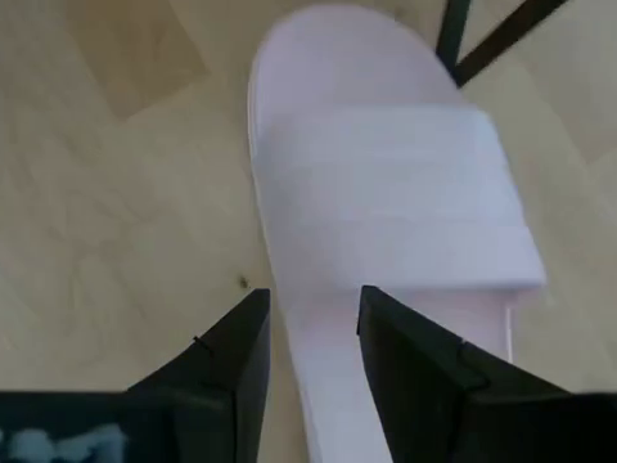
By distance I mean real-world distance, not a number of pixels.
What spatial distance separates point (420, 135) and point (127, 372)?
0.492 ft

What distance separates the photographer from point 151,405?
0.110 ft

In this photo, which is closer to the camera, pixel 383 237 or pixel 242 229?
pixel 383 237

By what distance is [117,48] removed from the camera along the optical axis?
0.605 feet

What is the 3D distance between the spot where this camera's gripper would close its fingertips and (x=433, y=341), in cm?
4.0

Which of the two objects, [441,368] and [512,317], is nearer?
[441,368]

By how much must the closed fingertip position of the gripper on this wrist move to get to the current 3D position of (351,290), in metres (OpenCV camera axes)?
(0.012, -0.001, 0.024)

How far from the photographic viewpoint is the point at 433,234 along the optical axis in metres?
0.138

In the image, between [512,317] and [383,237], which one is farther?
[512,317]

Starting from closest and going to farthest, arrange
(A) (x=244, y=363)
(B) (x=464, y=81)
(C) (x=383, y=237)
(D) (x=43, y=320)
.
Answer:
(A) (x=244, y=363) → (C) (x=383, y=237) → (D) (x=43, y=320) → (B) (x=464, y=81)

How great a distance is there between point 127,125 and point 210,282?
0.262 feet

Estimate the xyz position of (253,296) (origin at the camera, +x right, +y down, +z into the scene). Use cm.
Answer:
(-1.3, 1.5, 9.7)

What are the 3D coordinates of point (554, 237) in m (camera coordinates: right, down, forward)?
(0.114, 0.003, 0.204)

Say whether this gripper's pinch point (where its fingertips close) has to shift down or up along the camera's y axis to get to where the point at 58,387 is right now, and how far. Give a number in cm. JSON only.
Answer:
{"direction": "down", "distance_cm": 4.6}

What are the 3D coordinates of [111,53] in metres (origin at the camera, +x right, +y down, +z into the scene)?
(-0.091, -0.082, 0.184)

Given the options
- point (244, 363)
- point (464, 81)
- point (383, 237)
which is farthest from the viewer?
point (464, 81)

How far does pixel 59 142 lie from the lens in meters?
0.176

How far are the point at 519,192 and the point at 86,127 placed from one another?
0.201 metres

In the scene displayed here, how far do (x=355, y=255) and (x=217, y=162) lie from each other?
0.084m

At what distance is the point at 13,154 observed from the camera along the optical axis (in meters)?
0.174

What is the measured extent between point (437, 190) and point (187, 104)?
11.6 centimetres

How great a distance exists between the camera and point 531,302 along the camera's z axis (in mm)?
198

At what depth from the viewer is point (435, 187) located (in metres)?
0.145

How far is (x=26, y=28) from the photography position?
180 mm

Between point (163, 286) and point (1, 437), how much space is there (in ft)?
0.480

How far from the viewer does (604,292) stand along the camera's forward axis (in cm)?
20.4

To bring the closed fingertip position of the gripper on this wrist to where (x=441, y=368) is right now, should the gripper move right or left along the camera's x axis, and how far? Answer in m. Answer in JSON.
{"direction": "right", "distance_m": 0.019}
